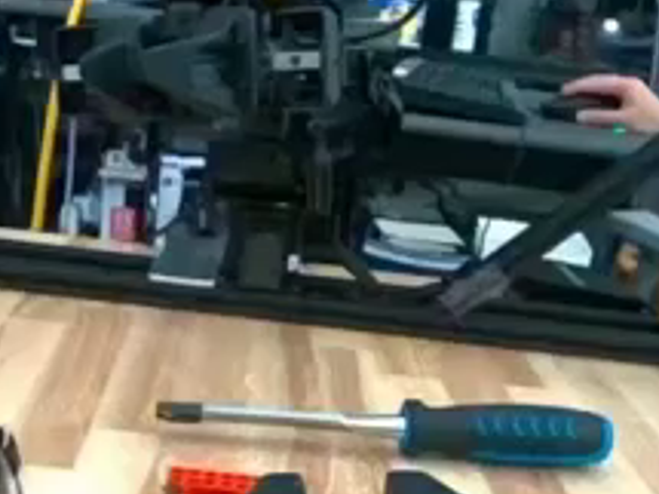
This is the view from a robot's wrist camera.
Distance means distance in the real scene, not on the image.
### Measure the straight-line distance from point <424, 332> to point <176, 449>.
It comes to 11.6 inches.

### Which is closest to the camera between point <424, 332> and point <41, 354>?
The nearer one is point <41, 354>.

### How far is point <648, 391> from me, looking through this camera?
It's about 28.7 inches away.

### Work out which of point <424, 348> and point <13, 142> is closer to the camera.
Point <424, 348> sits closer.

### I'd like the distance from the camera to point <176, 449>.
Close to 20.9 inches.

### What is the Euclidean distance between point <13, 142> and point <424, 348>?
73.6 inches or so.

### What distance separates point <390, 323> from the camera?
Looks like 30.5 inches.

